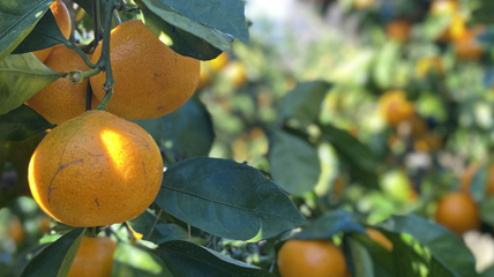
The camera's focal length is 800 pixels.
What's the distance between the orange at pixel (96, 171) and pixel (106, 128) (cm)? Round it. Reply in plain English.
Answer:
That's roughly 2 cm.
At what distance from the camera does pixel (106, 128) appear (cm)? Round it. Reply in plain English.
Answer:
39 cm.
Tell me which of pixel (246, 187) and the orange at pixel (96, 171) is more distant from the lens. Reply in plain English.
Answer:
Pixel (246, 187) is further away.
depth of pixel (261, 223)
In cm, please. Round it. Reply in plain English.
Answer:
About 43 cm.
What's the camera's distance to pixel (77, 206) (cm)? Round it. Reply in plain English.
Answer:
Roughly 38 cm.
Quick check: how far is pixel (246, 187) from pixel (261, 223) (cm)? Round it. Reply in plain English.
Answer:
Somewhere around 2 cm.
